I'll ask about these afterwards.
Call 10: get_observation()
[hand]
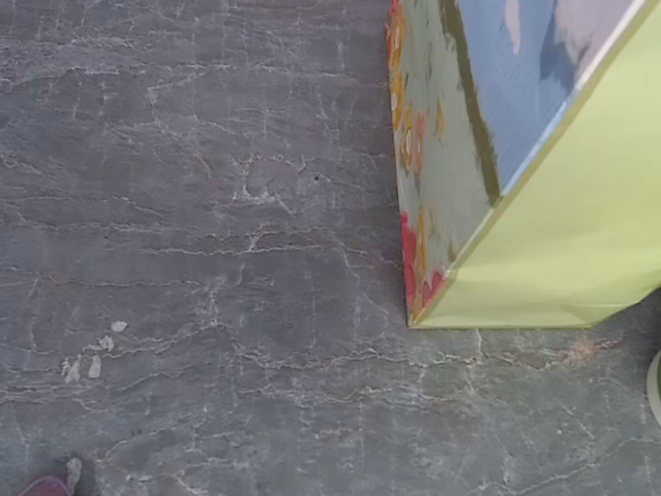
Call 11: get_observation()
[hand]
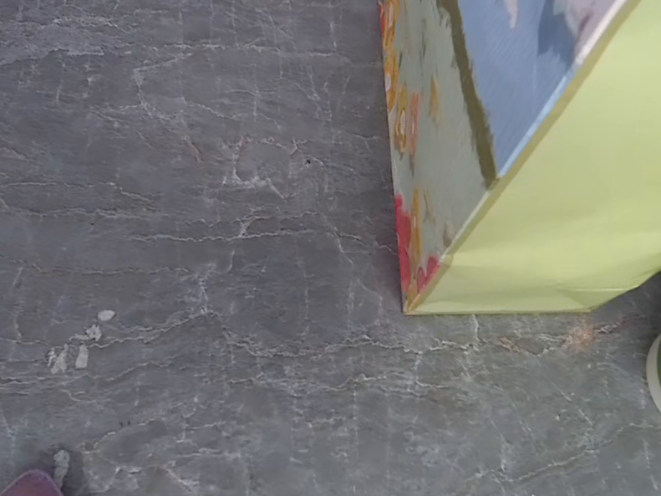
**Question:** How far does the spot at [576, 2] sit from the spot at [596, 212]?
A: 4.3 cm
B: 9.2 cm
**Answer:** B

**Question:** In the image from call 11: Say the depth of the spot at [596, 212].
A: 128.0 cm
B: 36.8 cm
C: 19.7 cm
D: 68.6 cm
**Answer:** C

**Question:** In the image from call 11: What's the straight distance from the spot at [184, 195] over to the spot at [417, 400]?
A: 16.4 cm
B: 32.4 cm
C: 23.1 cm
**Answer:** A

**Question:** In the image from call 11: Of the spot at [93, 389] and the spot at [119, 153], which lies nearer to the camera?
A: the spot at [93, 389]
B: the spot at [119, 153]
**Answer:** A

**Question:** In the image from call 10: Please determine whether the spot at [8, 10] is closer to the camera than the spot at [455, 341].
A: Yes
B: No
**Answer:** B

